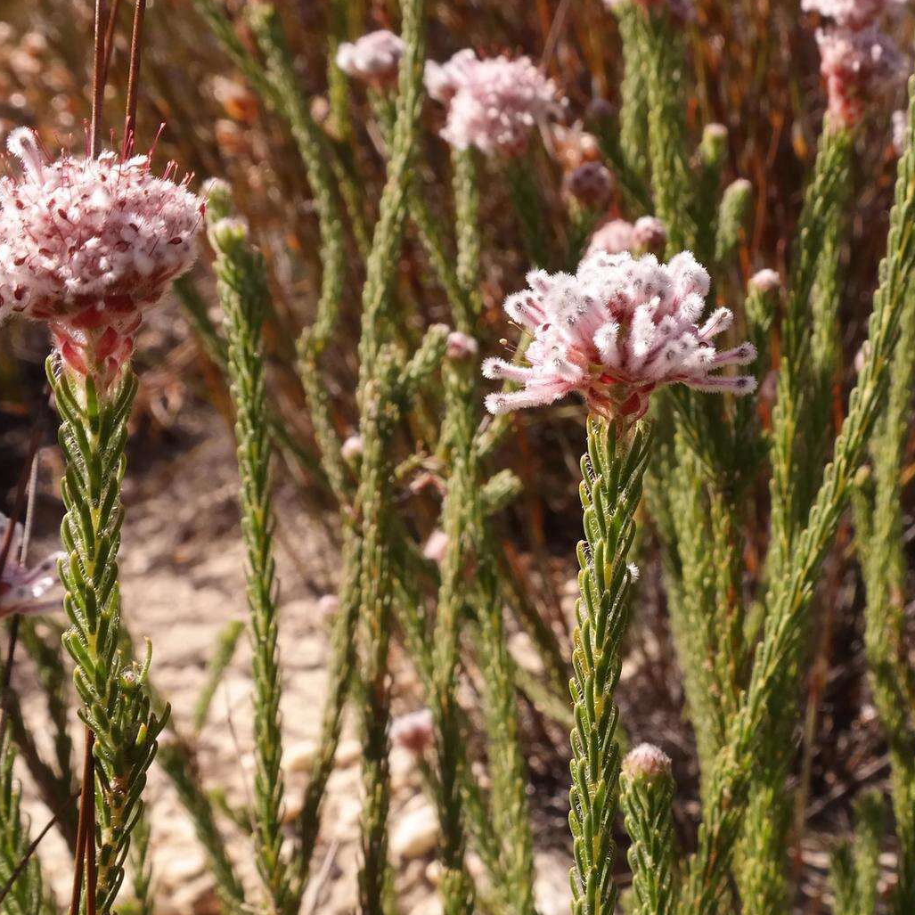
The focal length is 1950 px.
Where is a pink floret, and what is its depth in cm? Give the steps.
Position in the image: (616, 336)
Endpoints: (484, 363), (730, 325)
Apparent size = sqrt((730 - 484)^2 + (363 - 325)^2) = 249 px
True size: about 2.8 cm
Depth = focal length * true size / apparent size = 1950 * 2.8 / 249 = 21.9 cm
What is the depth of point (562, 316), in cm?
21.7
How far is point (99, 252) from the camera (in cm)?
21.0
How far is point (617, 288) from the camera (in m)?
0.220
